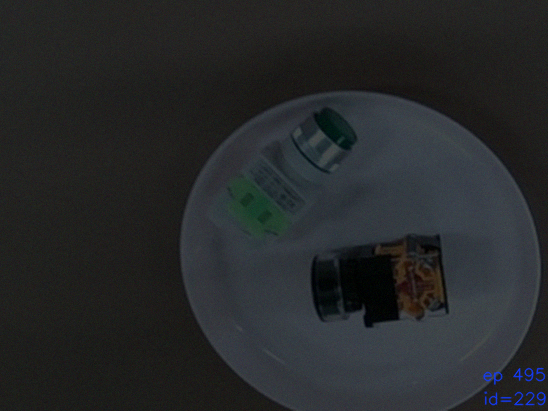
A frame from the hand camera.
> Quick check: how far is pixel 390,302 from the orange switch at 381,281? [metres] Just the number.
0.012
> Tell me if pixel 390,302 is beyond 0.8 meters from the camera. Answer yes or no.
no
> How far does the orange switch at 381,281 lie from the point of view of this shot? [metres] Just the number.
0.324
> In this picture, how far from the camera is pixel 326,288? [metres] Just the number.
0.331
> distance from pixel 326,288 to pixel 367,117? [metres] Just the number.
0.086
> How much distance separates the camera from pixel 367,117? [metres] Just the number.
0.325
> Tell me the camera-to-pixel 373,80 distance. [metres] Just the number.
0.326
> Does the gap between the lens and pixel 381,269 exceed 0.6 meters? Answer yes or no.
no
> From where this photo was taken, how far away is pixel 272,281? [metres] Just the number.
0.373
